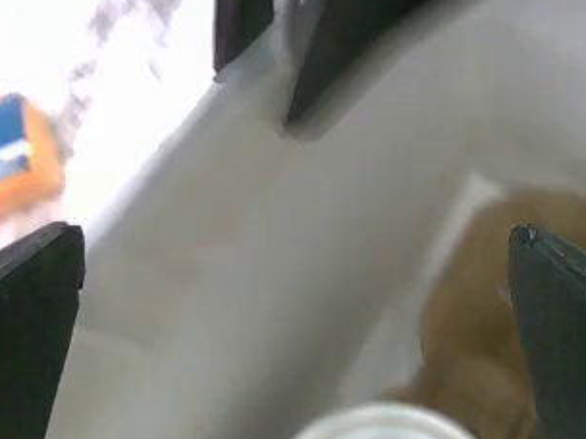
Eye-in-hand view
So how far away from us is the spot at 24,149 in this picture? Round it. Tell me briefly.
The camera is 48 centimetres from the spot at 24,149.
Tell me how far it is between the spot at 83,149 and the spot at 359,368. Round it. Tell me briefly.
roughly 24 centimetres
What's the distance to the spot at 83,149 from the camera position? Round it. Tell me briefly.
About 51 centimetres.
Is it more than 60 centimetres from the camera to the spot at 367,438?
No
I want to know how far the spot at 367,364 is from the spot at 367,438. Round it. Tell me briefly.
It's about 13 centimetres.
